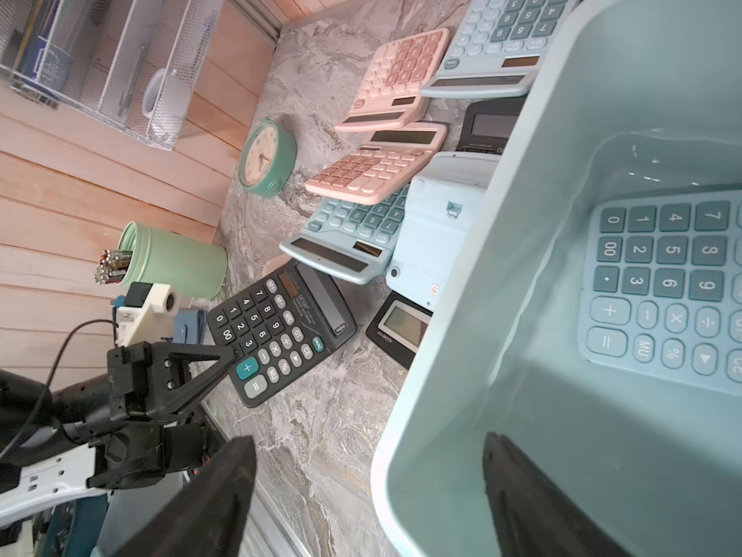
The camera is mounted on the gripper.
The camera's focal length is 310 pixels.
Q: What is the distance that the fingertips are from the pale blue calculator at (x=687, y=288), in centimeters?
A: 23.1 centimeters.
